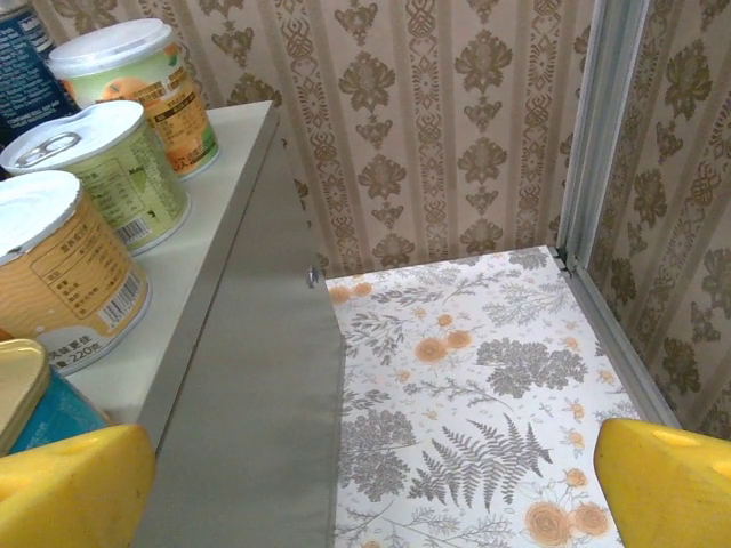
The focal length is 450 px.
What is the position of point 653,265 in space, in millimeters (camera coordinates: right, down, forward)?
(339, -10, 525)

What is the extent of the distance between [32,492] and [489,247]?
2.344 feet

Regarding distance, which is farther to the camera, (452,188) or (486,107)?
(452,188)

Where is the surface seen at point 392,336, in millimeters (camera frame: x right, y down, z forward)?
(33, 88, 627)

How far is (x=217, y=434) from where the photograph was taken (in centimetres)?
23.3

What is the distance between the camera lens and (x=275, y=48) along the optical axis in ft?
1.676

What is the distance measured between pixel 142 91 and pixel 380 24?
0.327 metres

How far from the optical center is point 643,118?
0.500 metres

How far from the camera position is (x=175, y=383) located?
199mm

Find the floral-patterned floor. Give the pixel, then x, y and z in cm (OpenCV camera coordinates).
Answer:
[480,377], at (14.0, 13.0, 55.8)

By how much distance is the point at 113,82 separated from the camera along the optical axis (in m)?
0.257

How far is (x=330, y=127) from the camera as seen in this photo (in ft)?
1.897

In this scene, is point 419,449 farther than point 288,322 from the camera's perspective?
Yes

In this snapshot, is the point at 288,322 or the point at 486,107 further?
the point at 486,107

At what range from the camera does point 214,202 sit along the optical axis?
0.281 meters

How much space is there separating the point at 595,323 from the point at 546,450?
219 millimetres

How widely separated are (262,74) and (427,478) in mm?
499

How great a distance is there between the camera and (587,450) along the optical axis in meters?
0.473
